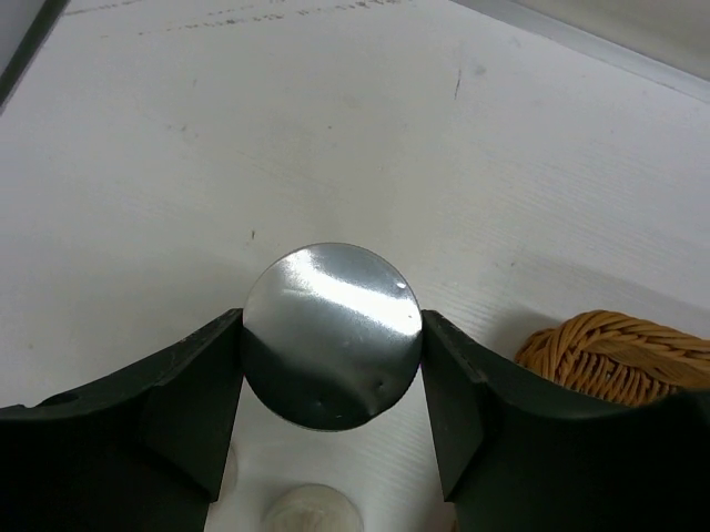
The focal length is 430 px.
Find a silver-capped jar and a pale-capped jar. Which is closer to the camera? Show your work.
Silver-capped jar: at (331, 316), depth: about 12.9 cm
Pale-capped jar: at (311, 512), depth: about 24.4 cm
Depths: 12.9 < 24.4
Closer: silver-capped jar
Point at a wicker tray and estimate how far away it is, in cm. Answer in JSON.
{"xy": [621, 349], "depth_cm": 24.4}
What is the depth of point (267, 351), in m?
0.129
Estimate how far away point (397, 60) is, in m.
0.316
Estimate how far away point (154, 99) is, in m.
0.309
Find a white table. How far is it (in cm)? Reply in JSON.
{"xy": [222, 133], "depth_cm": 30.5}
